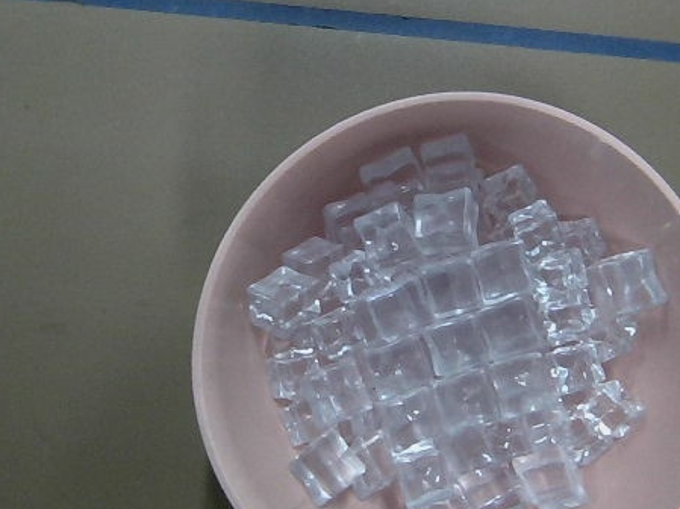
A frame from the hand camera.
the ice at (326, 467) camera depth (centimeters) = 31.1
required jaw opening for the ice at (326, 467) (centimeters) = 2.5
